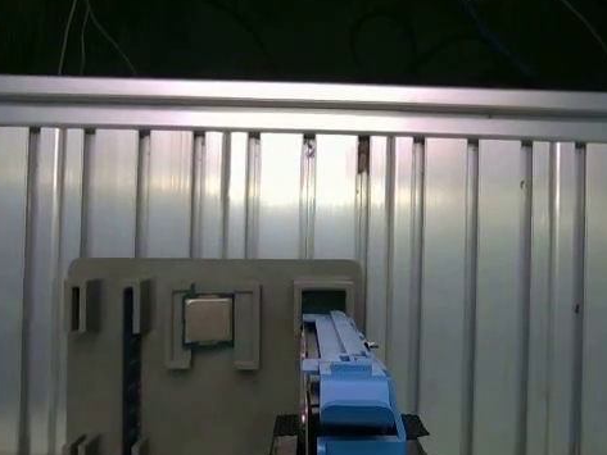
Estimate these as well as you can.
Seen from the camera, the point at (490, 385) lies at a depth of 36.5 centimetres.
Seen from the camera, the fixture plate at (111, 315) lies at a depth of 35.8 centimetres.
Seen from the camera, the square processor chip at (208, 318) lies at a depth of 34.9 centimetres.
Seen from the camera, the point at (338, 253) lies at a depth of 37.0 centimetres.
Seen from the camera, the point at (85, 406) lies at a depth of 35.6 centimetres.
